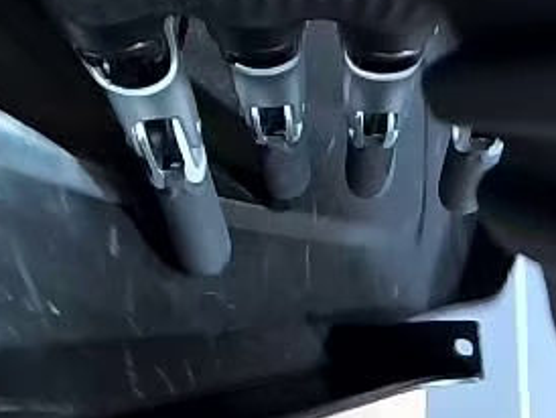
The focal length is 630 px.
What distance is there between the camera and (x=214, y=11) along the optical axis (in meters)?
0.086

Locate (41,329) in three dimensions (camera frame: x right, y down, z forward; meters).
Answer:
(-0.042, 0.021, 0.113)

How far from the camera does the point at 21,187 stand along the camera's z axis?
114 millimetres

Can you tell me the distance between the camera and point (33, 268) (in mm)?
113

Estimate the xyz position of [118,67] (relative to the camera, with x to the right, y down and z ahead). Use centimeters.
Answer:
(-2.4, -2.1, 10.5)

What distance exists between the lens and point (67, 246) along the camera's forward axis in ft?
0.382

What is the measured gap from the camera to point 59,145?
118 mm

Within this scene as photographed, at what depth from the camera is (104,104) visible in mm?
117

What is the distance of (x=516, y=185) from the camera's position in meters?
0.061

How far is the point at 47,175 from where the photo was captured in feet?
0.383

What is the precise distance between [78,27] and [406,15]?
46 millimetres

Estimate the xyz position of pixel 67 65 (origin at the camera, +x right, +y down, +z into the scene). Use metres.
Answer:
(-0.035, -0.023, 0.116)

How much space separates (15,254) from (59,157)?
1.9 centimetres

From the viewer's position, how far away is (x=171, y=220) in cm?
12.2

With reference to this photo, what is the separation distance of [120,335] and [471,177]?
0.084m

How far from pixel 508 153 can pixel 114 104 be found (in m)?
0.069
